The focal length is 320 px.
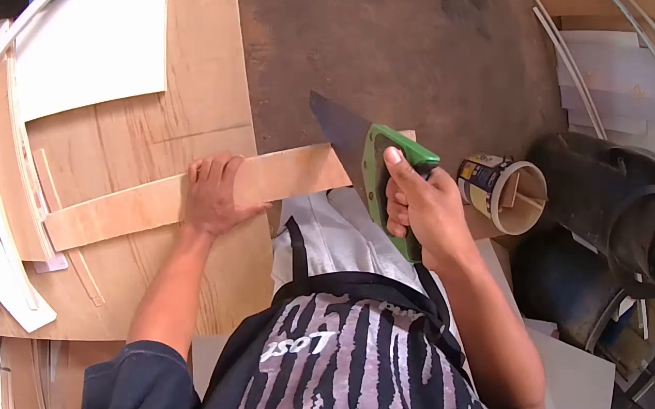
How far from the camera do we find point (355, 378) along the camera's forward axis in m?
0.223

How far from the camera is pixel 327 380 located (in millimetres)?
221

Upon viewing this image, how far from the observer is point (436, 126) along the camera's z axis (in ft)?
4.405

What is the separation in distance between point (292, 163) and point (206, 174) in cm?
15.0

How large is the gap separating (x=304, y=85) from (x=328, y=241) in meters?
0.837

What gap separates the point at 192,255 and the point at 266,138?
926 mm

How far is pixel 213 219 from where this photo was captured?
19.81 inches

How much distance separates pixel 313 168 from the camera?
560 millimetres

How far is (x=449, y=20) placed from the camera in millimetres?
1212

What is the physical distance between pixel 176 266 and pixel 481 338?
0.397 m

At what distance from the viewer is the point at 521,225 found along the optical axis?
119.3 centimetres

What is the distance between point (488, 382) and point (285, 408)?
243 mm

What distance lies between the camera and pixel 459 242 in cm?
28.5

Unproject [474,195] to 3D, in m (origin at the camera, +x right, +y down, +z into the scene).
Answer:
(0.663, -0.046, 1.322)

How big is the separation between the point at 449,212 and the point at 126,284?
2.057ft

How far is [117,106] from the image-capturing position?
18.08 inches

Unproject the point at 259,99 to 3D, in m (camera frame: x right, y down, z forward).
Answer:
(-0.286, -0.457, 1.294)

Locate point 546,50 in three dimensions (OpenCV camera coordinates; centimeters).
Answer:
(125.7, -88.7, 132.8)
